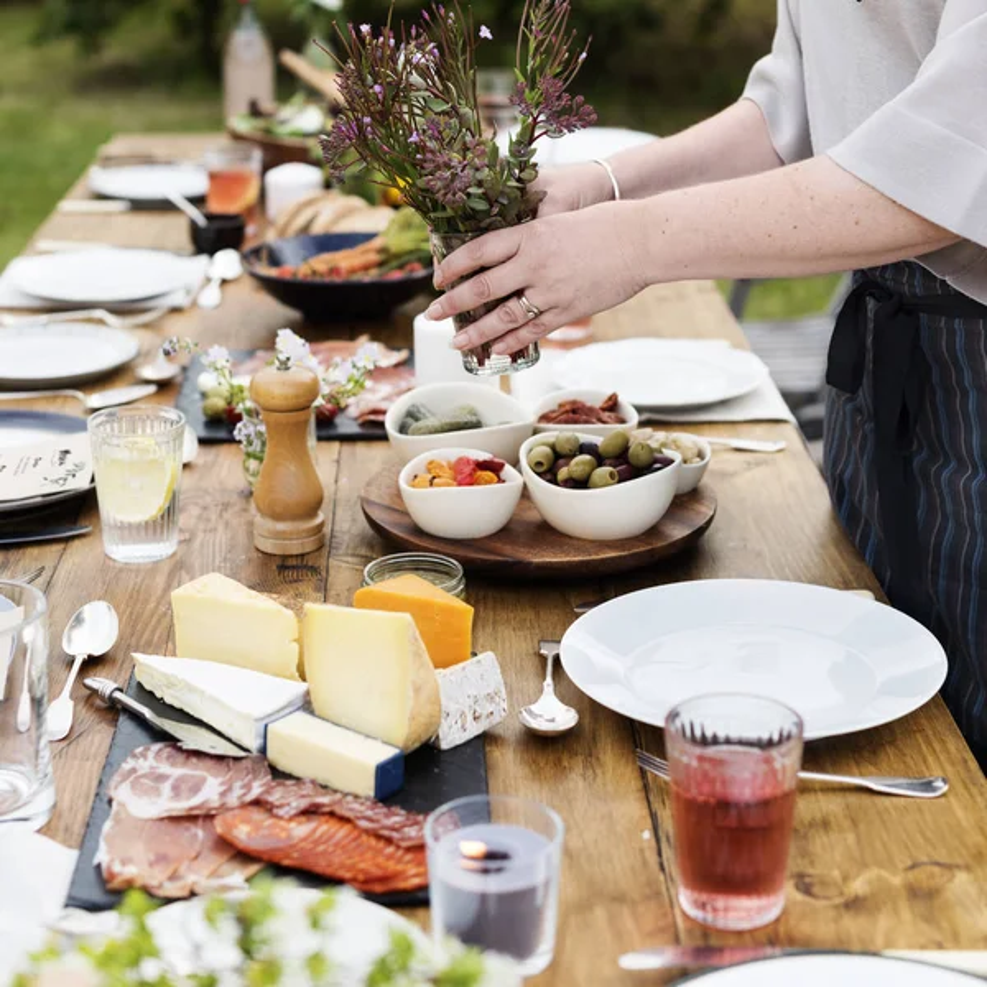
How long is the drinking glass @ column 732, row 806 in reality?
0.4 feet
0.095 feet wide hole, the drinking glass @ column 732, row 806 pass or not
Nope
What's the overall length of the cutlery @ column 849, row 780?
0.7 feet
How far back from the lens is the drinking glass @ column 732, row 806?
4.4 feet
